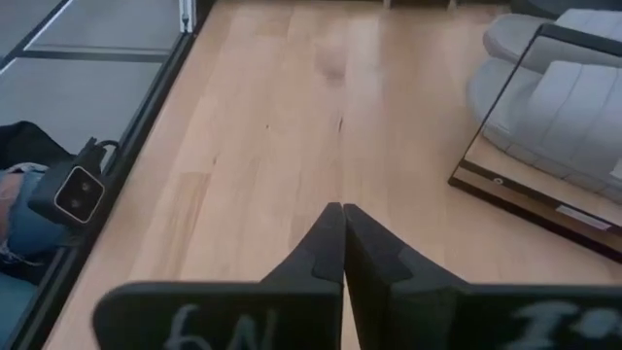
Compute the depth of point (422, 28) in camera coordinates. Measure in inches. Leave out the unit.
19.2
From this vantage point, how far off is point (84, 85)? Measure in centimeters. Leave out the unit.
177.9
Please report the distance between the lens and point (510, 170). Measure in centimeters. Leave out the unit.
28.0
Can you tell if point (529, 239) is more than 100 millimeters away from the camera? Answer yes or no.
Yes
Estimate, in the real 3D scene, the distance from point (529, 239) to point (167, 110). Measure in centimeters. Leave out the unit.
42.7
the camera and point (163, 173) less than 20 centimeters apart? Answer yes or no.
No
